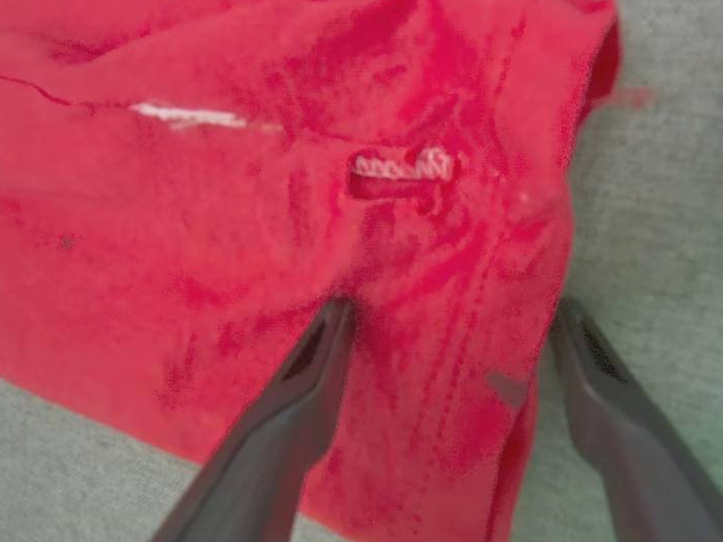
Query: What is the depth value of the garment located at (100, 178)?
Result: ~0.127 m
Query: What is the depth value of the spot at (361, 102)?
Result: ~0.099 m
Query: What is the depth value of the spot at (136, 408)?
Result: ~0.134 m
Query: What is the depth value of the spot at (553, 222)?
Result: ~0.082 m
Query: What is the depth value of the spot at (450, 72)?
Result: ~0.090 m
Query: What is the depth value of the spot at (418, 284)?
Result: ~0.097 m
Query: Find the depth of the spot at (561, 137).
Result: ~0.078 m
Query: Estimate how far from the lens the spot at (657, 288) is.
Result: ~0.082 m
